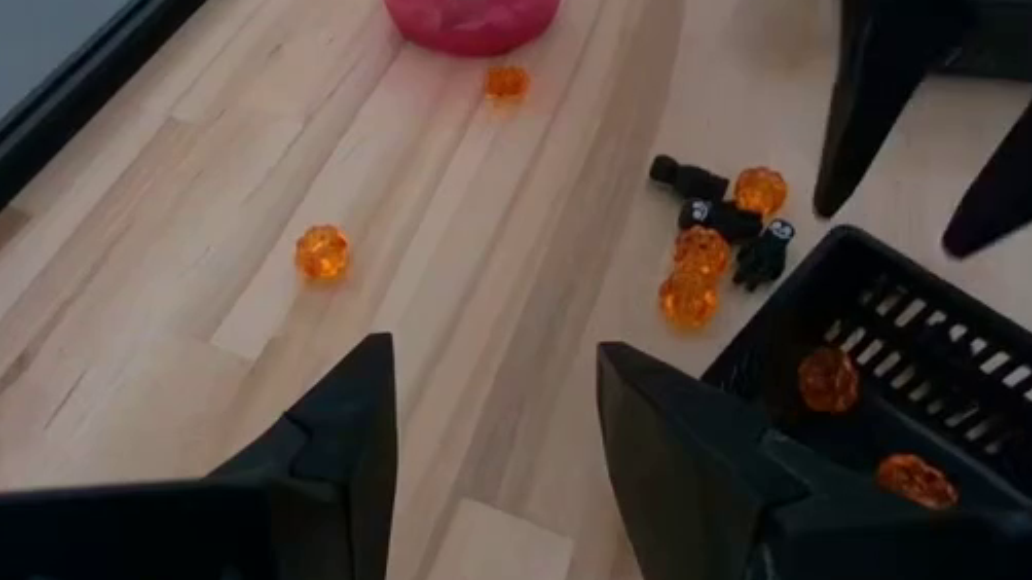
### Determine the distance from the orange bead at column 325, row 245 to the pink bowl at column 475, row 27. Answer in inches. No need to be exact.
6 in

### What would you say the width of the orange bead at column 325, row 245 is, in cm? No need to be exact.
2 cm

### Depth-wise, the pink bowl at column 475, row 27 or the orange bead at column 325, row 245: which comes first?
The orange bead

